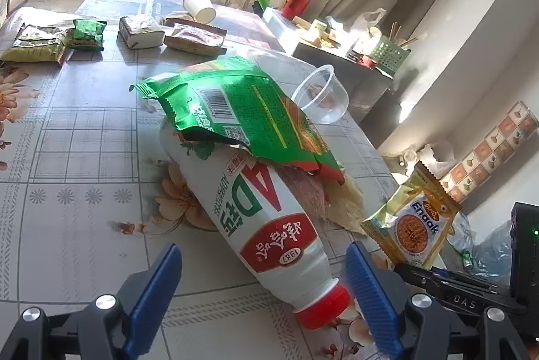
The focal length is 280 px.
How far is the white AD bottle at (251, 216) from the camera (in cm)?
18.9
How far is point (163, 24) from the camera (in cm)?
52.1
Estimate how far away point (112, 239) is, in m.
0.176
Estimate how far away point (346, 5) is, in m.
1.088
